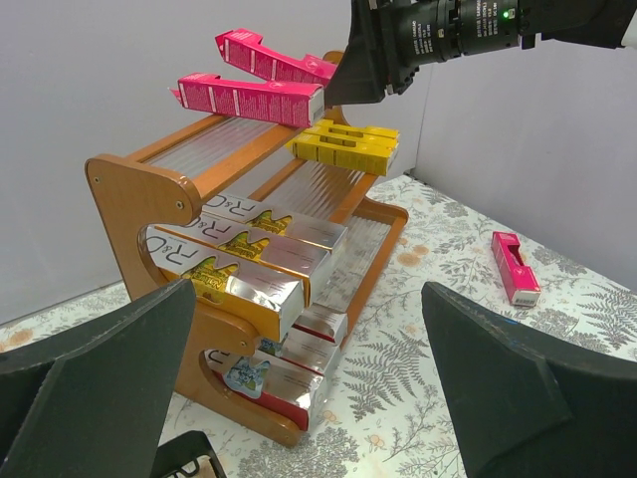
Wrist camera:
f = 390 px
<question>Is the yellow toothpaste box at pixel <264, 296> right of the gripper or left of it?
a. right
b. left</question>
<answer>b</answer>
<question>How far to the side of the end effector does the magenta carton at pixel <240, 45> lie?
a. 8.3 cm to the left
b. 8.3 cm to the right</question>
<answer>a</answer>
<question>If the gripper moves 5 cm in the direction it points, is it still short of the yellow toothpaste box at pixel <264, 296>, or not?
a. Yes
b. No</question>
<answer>a</answer>
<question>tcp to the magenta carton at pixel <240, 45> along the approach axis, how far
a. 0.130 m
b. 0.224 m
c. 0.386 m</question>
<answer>c</answer>
